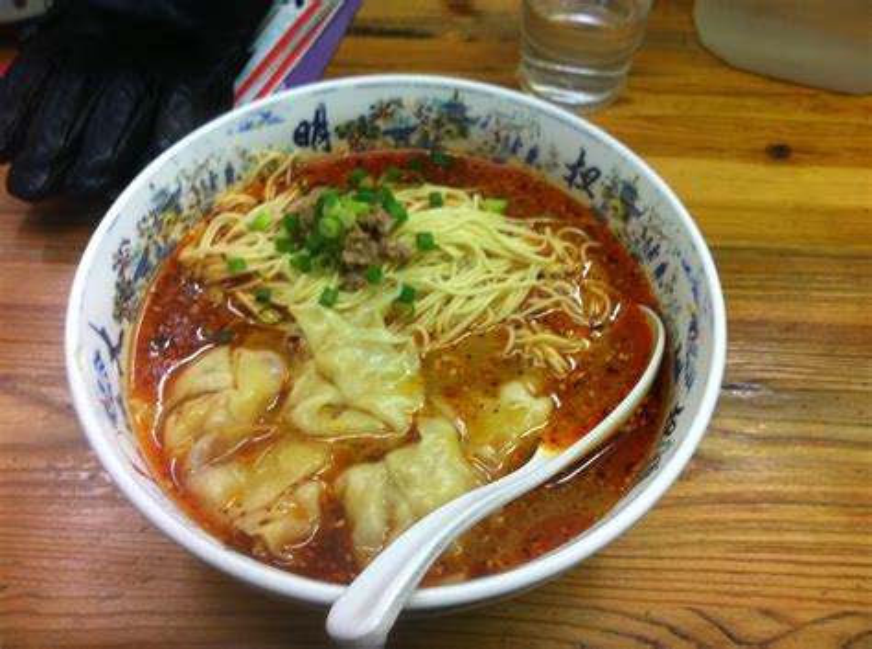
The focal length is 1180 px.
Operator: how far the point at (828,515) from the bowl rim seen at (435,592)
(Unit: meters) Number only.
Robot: 0.164
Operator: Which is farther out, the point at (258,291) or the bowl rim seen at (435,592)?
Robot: point at (258,291)
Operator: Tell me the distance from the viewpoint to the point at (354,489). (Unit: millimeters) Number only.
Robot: 382
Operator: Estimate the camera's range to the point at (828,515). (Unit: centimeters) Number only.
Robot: 41.5
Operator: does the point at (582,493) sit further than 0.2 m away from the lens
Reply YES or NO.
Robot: YES
